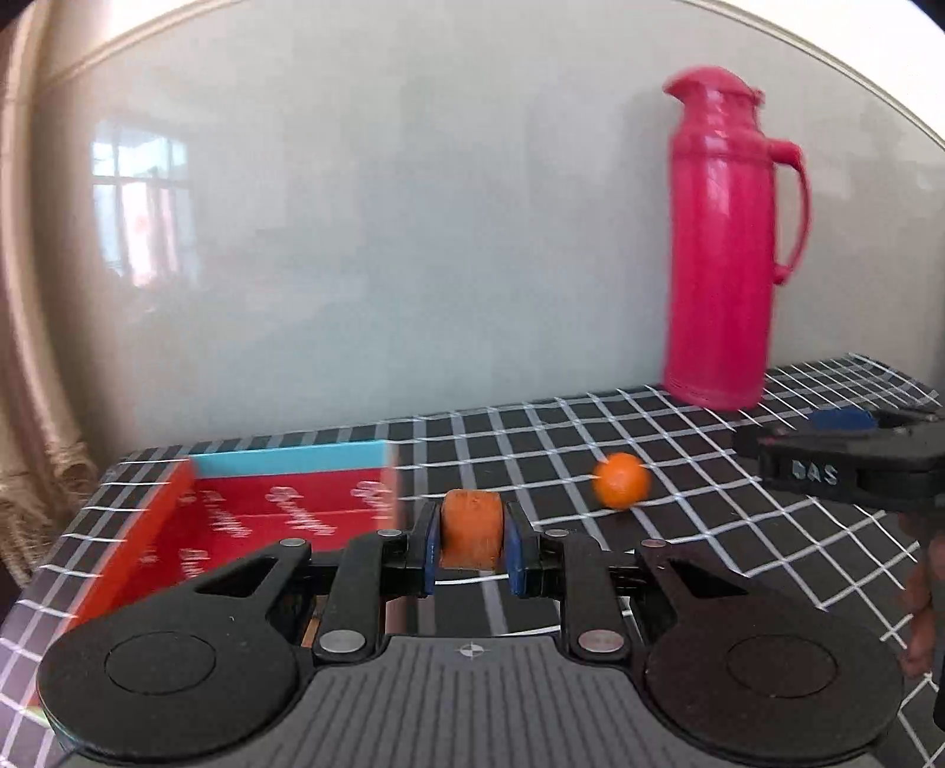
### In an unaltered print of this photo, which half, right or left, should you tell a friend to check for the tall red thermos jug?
Right.

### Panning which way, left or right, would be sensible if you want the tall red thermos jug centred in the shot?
Right.

